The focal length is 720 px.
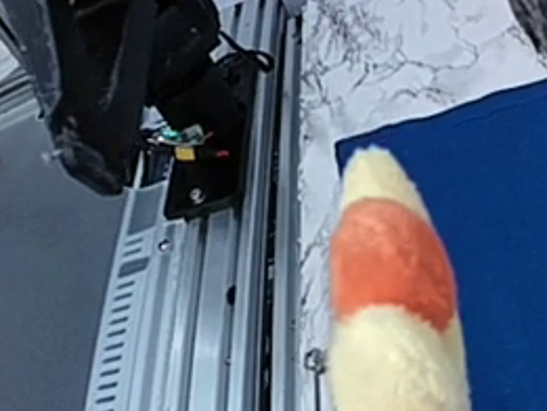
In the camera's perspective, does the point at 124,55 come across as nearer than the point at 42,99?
No

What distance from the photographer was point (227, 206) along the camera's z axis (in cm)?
55.6

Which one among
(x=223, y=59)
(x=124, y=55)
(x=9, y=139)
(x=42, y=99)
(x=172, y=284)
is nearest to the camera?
(x=42, y=99)

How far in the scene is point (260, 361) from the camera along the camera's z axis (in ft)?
1.465

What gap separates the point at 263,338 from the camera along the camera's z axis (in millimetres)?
458

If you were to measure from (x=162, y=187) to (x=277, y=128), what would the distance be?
112mm

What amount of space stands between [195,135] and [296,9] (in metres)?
0.257

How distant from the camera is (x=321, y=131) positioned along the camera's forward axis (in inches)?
21.39

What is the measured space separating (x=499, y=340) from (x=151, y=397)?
235 millimetres

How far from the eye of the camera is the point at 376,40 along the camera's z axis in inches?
23.38

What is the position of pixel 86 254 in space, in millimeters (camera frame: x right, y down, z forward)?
(-161, 42, 605)

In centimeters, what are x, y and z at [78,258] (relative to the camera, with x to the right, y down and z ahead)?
(-16.9, 4.6, 60.5)

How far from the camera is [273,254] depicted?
1.641 feet

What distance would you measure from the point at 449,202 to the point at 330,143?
121mm

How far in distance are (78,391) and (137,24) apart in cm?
40.4

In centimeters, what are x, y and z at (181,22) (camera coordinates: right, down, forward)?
(-7.1, -13.6, 52.3)

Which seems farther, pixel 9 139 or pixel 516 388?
pixel 9 139

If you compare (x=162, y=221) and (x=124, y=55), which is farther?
(x=162, y=221)

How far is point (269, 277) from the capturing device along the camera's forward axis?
0.490 metres

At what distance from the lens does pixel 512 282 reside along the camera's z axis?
381 mm

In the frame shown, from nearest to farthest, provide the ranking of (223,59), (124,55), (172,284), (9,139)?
(124,55) → (172,284) → (223,59) → (9,139)

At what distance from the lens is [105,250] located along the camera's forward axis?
595 millimetres

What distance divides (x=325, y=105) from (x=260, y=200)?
9.3 cm
